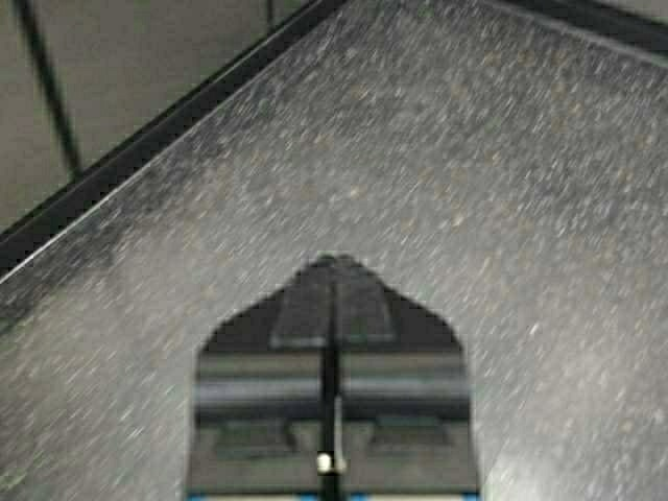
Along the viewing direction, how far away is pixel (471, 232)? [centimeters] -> I'd say 127.0 cm.
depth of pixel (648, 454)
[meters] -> The camera is 1.002 m from pixel (648, 454).
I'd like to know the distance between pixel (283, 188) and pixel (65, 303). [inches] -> I'd say 17.7 in.
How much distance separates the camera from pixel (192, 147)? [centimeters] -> I'd estimate 139.5 cm.
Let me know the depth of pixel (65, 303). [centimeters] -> It's about 114.2 cm away.
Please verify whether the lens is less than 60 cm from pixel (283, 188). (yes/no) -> no
